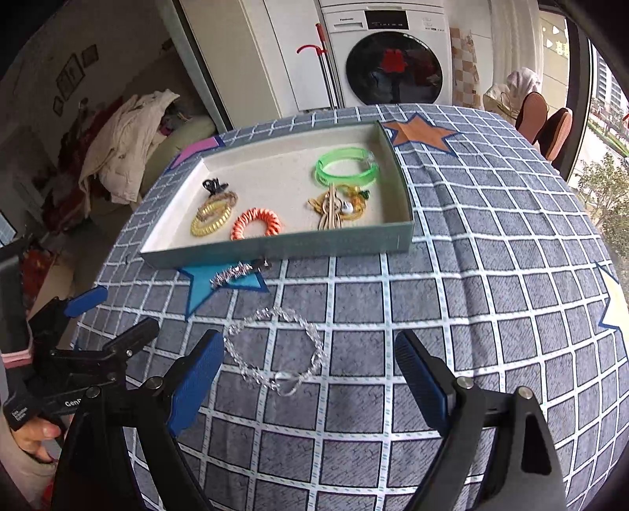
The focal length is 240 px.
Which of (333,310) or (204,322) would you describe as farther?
(204,322)

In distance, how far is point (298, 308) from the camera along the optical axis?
187 mm

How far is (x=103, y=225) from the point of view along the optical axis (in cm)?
106.8

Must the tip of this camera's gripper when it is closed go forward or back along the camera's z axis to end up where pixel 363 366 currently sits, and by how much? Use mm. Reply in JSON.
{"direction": "forward", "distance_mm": 20}

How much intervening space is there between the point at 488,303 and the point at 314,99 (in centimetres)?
135.7

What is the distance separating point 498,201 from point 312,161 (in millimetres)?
239

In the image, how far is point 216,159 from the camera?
13.79 inches

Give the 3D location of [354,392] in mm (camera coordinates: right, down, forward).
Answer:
(30, 81, 141)

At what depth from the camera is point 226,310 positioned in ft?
0.662

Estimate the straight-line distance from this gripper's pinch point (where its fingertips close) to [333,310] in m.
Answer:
0.054

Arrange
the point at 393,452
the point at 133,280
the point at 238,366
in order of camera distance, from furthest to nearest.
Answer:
1. the point at 133,280
2. the point at 238,366
3. the point at 393,452

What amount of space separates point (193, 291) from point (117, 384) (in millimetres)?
133

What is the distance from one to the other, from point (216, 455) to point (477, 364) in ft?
0.647

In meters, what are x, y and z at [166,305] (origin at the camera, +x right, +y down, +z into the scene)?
(-0.148, 0.039, 0.222)

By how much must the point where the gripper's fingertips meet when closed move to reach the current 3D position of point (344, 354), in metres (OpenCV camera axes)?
(0.024, 0.022, 0.029)

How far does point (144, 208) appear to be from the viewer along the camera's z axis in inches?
15.08

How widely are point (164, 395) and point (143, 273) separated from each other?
0.263 metres

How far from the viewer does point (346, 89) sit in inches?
38.47

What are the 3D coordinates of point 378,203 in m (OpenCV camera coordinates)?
(0.071, -0.066, 0.231)

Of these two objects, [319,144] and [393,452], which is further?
[319,144]

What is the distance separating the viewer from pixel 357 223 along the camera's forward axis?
22.1cm

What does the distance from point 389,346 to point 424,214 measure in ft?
0.437

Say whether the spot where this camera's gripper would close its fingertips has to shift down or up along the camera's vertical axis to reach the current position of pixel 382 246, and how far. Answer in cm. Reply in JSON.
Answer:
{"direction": "up", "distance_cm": 5.4}

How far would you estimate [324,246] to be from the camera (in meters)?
0.195

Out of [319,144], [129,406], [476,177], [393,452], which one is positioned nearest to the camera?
[129,406]

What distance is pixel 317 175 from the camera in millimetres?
277

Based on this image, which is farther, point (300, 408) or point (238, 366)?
point (238, 366)
